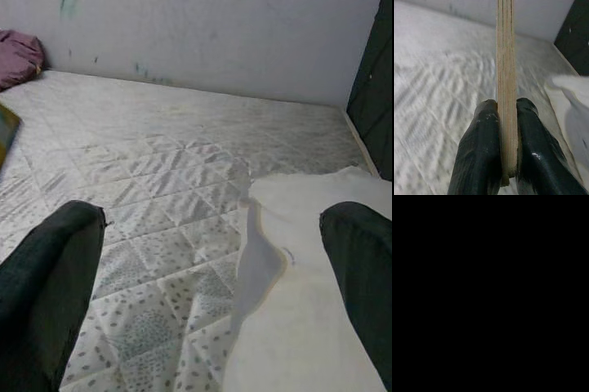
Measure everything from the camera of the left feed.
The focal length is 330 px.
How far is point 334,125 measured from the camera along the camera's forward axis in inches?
42.45

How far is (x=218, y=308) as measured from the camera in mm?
479

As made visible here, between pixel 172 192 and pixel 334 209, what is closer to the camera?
pixel 334 209

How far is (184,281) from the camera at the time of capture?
1.677 ft

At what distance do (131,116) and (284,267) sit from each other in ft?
2.665

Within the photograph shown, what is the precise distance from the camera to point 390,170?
769 millimetres

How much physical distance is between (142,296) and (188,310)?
6.8cm

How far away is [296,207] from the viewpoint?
44.5cm

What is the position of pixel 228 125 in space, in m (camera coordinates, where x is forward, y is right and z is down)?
(1.029, 0.100, -0.218)

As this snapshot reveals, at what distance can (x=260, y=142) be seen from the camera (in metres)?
0.940

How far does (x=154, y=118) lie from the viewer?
1.044m

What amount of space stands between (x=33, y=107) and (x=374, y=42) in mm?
1087

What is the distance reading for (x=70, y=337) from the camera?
0.078 metres

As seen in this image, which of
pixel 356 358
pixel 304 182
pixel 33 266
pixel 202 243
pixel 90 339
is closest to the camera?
pixel 33 266

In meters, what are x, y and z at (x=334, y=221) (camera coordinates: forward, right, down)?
(0.097, 0.040, 0.007)

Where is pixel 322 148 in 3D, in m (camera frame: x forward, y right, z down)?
(0.932, 0.351, -0.133)

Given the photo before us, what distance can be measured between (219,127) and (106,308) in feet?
2.269

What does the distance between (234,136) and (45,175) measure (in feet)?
1.698

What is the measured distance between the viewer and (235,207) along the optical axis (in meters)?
0.679

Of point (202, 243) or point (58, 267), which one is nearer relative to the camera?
point (58, 267)

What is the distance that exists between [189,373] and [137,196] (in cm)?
37.3

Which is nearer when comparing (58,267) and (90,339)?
(58,267)

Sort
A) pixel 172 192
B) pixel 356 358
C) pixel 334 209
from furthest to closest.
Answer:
pixel 172 192 → pixel 356 358 → pixel 334 209
